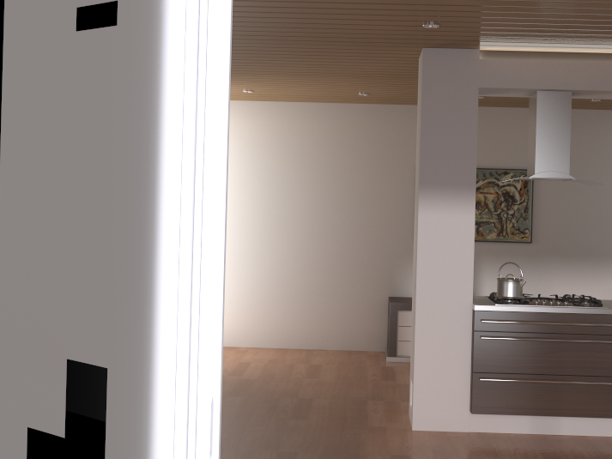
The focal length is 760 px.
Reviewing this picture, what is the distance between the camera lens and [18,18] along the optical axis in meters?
1.97

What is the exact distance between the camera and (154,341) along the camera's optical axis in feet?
6.46

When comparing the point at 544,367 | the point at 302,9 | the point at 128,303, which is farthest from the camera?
the point at 544,367

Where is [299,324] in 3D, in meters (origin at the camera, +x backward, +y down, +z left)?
(-8.37, 1.04, 0.07)

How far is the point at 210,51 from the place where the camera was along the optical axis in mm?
1967

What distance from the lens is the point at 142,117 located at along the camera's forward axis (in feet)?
6.42

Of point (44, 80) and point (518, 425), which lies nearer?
point (44, 80)

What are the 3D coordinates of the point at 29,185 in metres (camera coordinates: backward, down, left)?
(-1.98, -0.11, 0.70)

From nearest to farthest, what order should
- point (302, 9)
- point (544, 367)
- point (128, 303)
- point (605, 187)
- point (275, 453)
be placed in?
point (128, 303)
point (302, 9)
point (275, 453)
point (544, 367)
point (605, 187)

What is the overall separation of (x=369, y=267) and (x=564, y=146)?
3351 mm

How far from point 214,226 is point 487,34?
341cm

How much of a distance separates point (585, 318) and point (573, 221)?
10.4 ft

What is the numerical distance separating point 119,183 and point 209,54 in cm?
40

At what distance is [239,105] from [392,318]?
112 inches

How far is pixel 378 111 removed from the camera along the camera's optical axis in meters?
8.25

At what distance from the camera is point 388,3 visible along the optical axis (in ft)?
13.7

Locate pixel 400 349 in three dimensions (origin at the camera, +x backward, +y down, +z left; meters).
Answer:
(-7.76, 1.23, -0.97)

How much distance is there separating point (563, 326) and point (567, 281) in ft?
10.3

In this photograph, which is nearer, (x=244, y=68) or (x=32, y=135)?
(x=32, y=135)

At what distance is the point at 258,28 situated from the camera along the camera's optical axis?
492 centimetres

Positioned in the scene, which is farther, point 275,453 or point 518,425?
point 518,425

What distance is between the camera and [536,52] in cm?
526

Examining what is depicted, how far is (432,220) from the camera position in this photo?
5.32 metres
